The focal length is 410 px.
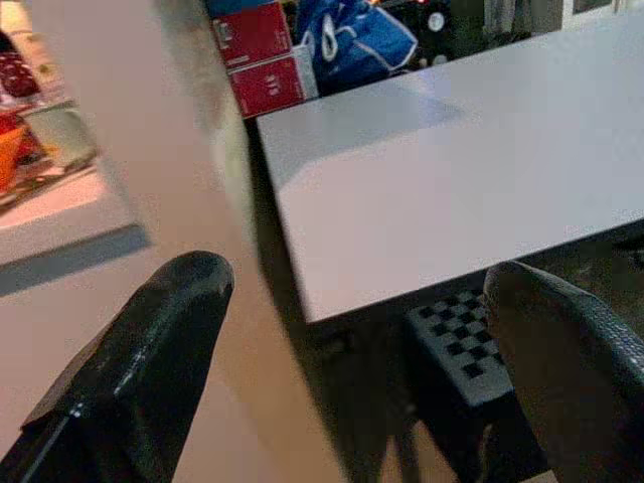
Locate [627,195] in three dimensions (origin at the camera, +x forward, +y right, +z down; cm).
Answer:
(33.0, 24.2, -3.7)

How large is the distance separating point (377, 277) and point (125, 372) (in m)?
0.262

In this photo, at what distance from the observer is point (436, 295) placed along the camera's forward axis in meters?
0.295

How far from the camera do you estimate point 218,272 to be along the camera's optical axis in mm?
93

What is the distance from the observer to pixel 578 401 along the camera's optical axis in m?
0.070

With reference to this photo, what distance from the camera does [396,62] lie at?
0.956 m

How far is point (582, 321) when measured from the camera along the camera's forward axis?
0.070 metres

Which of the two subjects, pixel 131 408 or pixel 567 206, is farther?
pixel 567 206

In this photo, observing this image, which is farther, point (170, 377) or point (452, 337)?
point (452, 337)

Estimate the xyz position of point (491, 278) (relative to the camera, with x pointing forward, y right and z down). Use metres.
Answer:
(0.103, 0.041, 0.009)

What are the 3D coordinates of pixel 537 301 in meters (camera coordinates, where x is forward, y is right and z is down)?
(0.082, 0.042, 0.012)

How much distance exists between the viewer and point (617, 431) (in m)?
0.062

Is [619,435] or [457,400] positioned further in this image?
[457,400]

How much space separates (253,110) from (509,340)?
86.3 cm

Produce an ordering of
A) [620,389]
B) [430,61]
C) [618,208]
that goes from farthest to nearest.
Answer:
[430,61], [618,208], [620,389]

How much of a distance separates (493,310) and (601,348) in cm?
3.5

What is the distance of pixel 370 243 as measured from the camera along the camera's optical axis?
0.355 m

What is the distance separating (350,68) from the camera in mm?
929

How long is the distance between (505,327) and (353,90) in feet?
2.827

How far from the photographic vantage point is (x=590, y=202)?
0.332m

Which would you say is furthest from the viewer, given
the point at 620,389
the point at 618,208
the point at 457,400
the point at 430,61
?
the point at 430,61

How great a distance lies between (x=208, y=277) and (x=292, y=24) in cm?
96.6

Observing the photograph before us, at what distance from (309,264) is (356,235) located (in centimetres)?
5.2
